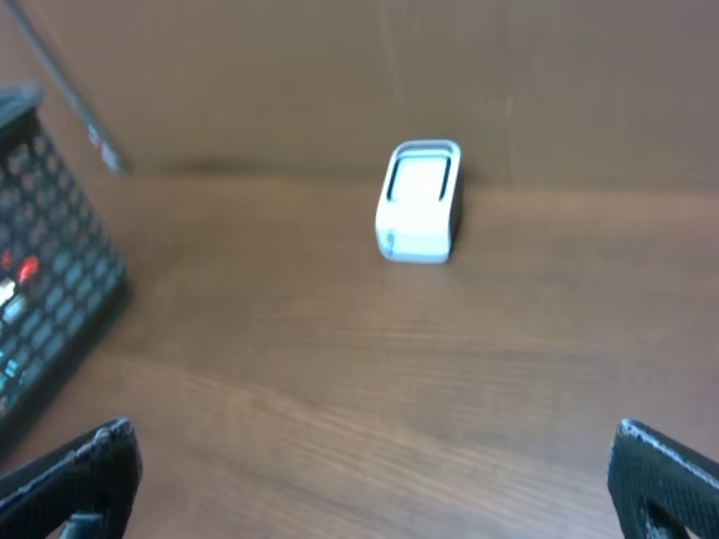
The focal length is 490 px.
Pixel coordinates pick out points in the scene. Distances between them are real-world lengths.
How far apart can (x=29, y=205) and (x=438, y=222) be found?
1.461ft

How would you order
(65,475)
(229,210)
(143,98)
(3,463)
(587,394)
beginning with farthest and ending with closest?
1. (143,98)
2. (229,210)
3. (3,463)
4. (587,394)
5. (65,475)

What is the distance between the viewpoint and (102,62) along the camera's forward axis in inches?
33.07

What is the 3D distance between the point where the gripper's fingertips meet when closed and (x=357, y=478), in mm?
354

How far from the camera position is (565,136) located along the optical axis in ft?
1.880

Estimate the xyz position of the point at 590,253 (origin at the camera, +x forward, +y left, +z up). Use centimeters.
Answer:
(52.4, -25.4, 1.7)

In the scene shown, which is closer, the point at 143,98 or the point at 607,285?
the point at 607,285

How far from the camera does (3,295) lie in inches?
20.51

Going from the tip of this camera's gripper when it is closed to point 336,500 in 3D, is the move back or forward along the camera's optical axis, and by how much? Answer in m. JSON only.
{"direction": "forward", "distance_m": 0.312}

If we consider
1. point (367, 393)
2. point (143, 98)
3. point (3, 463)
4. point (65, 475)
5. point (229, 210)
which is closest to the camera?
point (65, 475)

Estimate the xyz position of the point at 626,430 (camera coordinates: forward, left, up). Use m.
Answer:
(0.088, -0.049, -0.030)

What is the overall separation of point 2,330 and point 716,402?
687mm

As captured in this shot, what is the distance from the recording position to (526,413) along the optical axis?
41.6 cm

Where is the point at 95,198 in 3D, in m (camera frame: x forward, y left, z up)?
(0.956, 0.516, 0.139)

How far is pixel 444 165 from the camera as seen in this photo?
0.574m

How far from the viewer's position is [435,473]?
401 mm

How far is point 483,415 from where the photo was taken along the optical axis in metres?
0.426

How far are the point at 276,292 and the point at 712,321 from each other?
46.5 cm

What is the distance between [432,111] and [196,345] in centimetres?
41.6

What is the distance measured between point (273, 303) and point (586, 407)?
0.367 meters

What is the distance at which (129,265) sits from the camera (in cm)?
75.0

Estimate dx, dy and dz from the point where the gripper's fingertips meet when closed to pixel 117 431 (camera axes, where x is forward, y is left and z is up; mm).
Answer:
(-6, 46, 5)

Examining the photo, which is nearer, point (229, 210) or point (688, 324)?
point (688, 324)

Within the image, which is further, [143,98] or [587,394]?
[143,98]

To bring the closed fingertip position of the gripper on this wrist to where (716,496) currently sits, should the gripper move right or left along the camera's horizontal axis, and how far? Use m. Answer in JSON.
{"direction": "right", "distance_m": 0.047}

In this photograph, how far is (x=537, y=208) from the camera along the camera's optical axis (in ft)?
1.966

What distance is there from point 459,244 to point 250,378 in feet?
0.943
